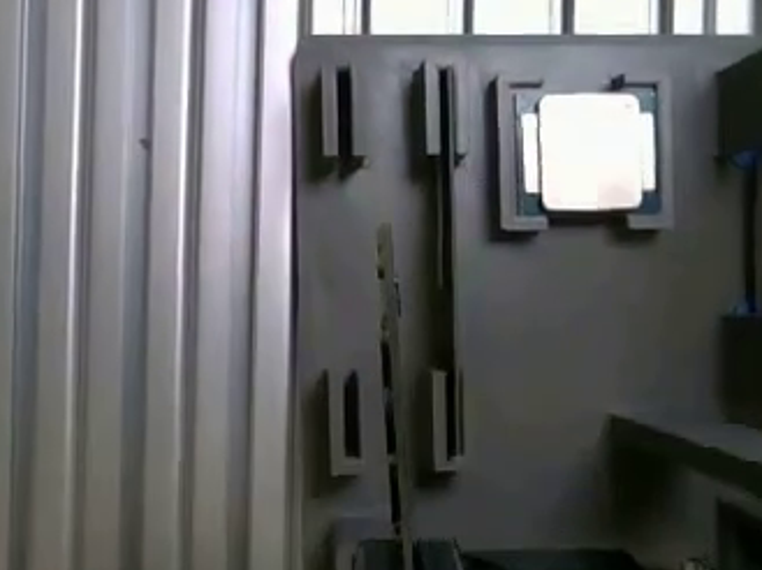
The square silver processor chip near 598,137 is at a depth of 33.1cm.
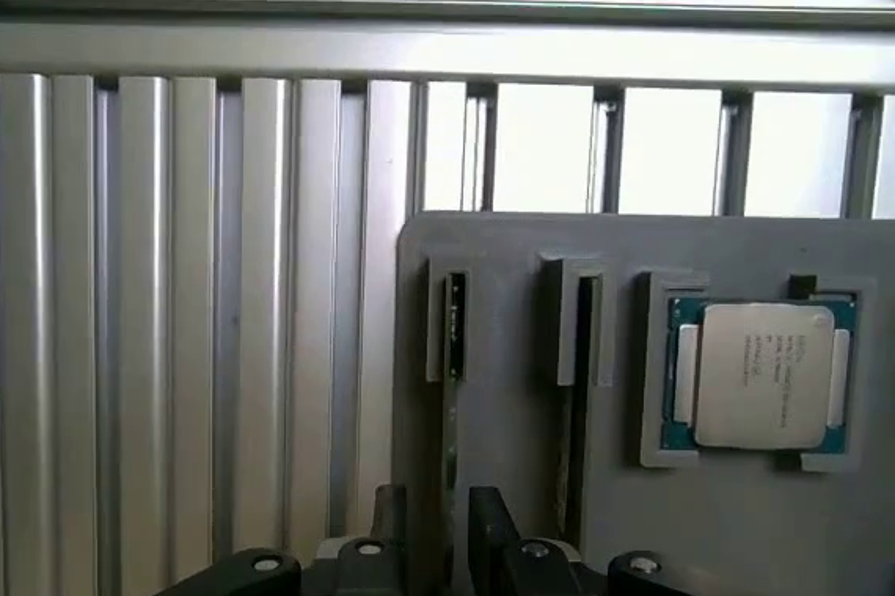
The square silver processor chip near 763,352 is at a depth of 17.7cm.
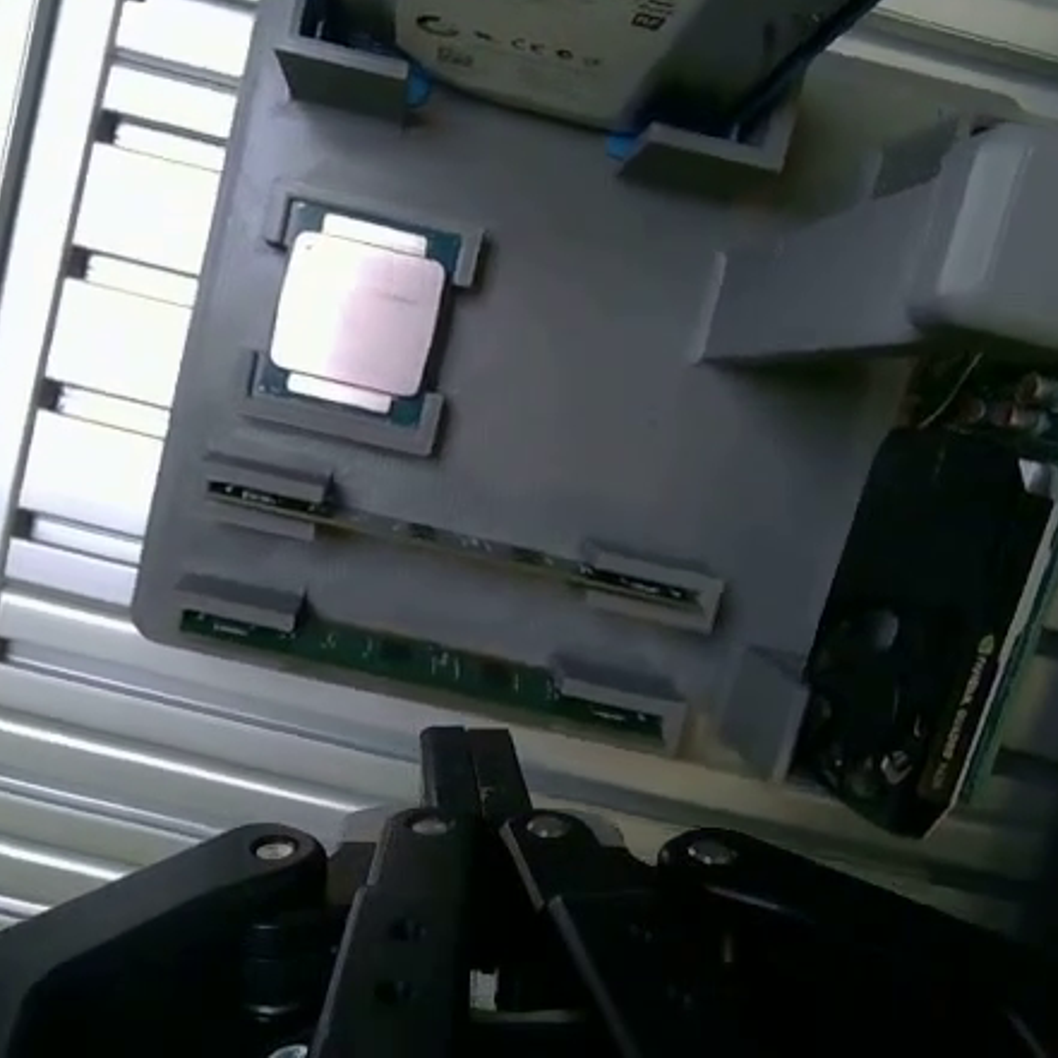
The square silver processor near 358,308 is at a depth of 25.6cm.
